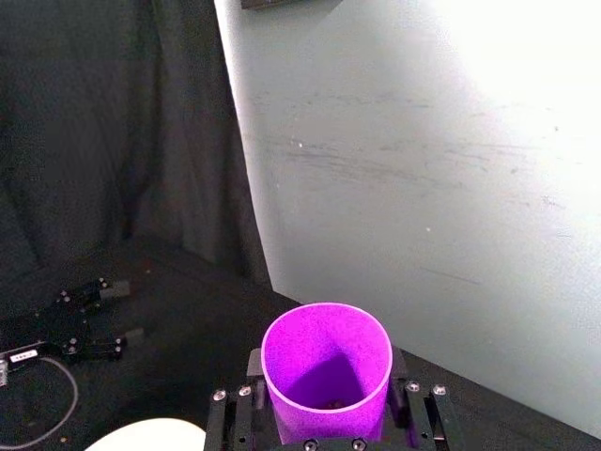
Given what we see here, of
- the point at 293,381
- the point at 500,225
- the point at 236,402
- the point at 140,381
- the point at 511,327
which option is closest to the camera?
the point at 236,402

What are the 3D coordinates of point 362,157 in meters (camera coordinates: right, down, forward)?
(0.130, -0.145, 0.777)

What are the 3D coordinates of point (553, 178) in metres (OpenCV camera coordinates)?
(0.392, -0.073, 0.567)

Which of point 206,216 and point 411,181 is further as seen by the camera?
point 206,216

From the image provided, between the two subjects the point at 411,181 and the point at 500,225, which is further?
the point at 411,181

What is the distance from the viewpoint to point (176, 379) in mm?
482

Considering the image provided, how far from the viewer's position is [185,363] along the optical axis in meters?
0.51

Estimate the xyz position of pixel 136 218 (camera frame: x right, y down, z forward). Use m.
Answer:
(-0.401, -0.019, 0.905)

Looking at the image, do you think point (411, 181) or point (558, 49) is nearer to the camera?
point (558, 49)

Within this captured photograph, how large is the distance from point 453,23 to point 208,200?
66.8 centimetres

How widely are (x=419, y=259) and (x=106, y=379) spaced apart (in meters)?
0.60

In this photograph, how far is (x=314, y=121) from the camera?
823mm

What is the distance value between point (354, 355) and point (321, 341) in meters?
0.02

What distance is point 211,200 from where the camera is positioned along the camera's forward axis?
969mm

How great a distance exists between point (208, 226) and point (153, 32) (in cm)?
47.2

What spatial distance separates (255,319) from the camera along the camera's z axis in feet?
1.87

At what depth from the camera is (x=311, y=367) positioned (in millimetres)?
167

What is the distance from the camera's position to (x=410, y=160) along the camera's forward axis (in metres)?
0.71

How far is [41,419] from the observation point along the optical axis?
429 mm

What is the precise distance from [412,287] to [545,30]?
516 millimetres

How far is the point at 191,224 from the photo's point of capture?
97.8cm

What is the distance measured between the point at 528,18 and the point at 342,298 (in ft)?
2.29

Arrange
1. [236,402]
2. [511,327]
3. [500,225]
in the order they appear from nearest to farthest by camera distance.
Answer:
[236,402]
[500,225]
[511,327]
